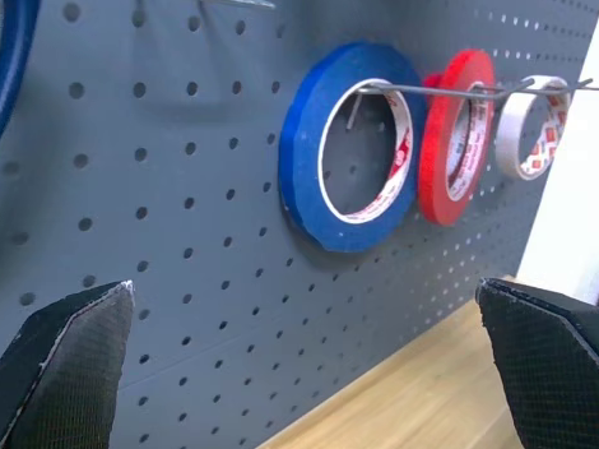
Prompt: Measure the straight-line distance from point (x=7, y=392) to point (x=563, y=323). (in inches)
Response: 3.2 in

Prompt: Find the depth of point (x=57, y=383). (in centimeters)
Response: About 6.6 cm.

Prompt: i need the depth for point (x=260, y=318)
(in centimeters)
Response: Depth: 28.9 cm.

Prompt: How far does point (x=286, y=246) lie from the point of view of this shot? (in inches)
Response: Estimated at 11.2 in.

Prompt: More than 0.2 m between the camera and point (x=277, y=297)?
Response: yes

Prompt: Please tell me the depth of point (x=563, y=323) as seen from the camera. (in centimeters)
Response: Around 7.9 cm.

